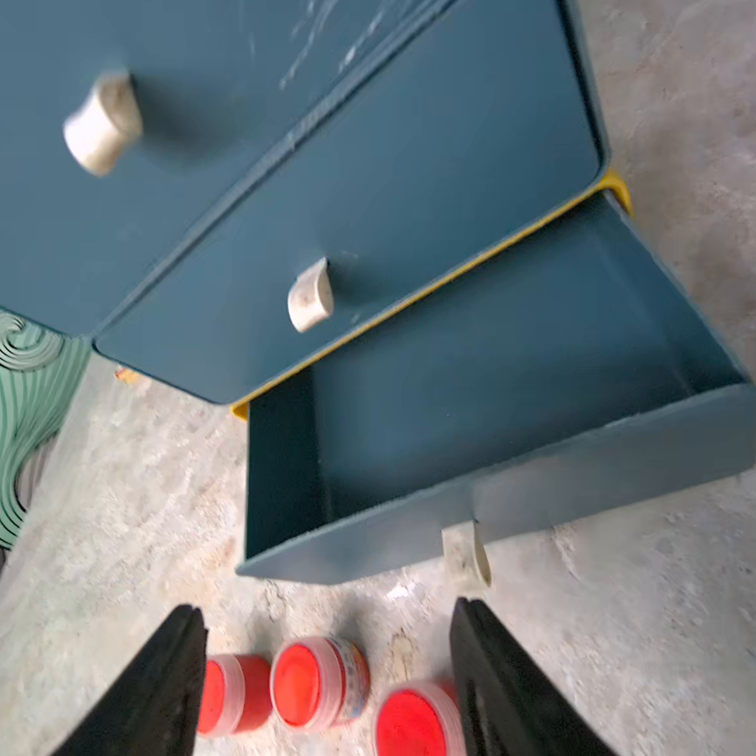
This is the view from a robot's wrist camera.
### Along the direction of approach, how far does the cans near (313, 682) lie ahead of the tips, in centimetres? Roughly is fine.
About 5 cm, forward only.

